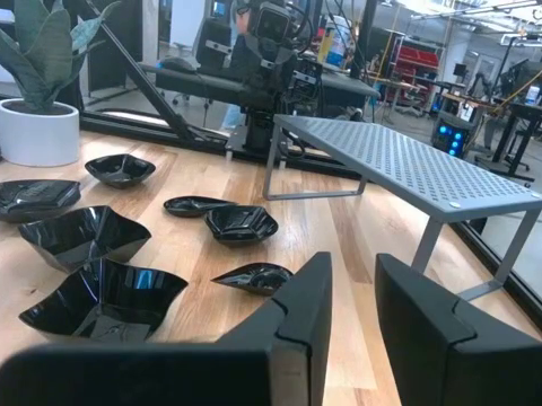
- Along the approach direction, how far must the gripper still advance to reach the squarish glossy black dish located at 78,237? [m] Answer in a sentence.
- Along the gripper's pointing direction, the squarish glossy black dish located at 78,237 lies ahead of the fingertips by 0.229 m.
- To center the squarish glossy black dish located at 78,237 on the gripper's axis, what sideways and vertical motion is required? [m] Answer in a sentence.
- Aligning the claw with the squarish glossy black dish located at 78,237 in the end effector's frame takes 0.249 m left and 0.100 m down.
